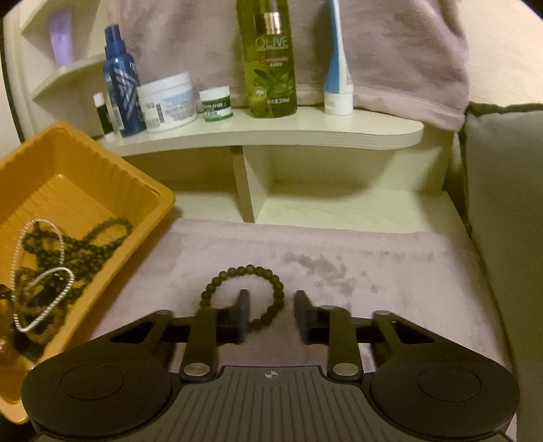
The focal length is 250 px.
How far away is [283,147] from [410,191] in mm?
169

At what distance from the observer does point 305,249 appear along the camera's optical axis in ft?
0.73

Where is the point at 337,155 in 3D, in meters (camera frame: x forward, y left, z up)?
(0.287, -0.081, 0.092)

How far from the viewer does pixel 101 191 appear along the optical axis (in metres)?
0.26

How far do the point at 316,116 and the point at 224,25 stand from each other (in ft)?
0.48

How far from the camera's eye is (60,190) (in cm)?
24.1

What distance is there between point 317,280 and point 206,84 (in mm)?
242

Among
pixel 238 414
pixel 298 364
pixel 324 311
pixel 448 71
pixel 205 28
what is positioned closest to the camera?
pixel 238 414

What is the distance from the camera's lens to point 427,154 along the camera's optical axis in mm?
248

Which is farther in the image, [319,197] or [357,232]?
[319,197]

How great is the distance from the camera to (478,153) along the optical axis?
171 mm

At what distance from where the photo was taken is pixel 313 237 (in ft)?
0.76

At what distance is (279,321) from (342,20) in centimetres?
27.2

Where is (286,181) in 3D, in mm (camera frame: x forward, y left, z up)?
(323, -22, 66)

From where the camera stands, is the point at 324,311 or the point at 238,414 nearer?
the point at 238,414

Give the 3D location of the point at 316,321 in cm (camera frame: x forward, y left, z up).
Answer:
(8.8, -1.7, -3.2)

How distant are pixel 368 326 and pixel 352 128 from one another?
0.16 m

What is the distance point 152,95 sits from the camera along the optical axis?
0.709 feet

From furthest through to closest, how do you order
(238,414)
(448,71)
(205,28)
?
(205,28) → (448,71) → (238,414)

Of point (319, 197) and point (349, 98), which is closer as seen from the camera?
point (349, 98)

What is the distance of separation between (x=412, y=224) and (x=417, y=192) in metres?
0.07

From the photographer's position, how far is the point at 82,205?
0.25 m

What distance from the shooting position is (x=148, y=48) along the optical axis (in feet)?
0.74
